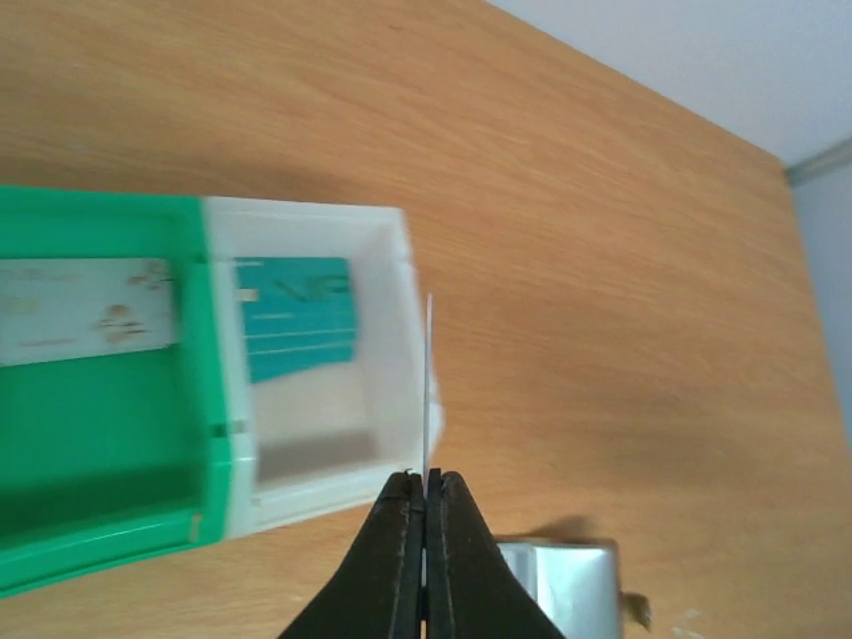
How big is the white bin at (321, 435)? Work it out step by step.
Physical size ≈ 18.2 cm
Edge pixels: (309, 204), (330, 510)
Size in pixels = √((330 - 309)² + (510 - 204)²) = 307 px
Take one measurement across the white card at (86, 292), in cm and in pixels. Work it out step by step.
Physical size ≈ 5.6 cm
Edge pixels: (86, 258), (87, 356)
Size in pixels = √((87 - 86)² + (356 - 258)²) = 98 px
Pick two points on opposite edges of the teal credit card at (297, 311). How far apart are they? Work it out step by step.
Physical size ≈ 7.5 cm
Edge pixels: (291, 259), (305, 369)
Size in pixels = √((305 - 291)² + (369 - 259)²) = 111 px
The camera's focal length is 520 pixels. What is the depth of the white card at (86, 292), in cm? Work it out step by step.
Distance = focal length · physical size / size in pixels = 520 · 5.6 / 98 = 29.7 cm
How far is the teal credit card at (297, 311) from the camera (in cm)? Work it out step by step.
Distance = focal length · physical size / size in pixels = 520 · 7.5 / 111 = 35.1 cm
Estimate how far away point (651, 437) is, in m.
0.51
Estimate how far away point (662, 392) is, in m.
0.53
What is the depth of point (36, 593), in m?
0.26
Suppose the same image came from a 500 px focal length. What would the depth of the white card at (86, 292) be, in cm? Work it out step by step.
Distance = focal length · physical size / size in pixels = 500 · 5.6 / 98 = 28.6 cm
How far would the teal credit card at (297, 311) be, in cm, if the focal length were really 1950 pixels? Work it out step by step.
Distance = focal length · physical size / size in pixels = 1950 · 7.5 / 111 = 131.8 cm
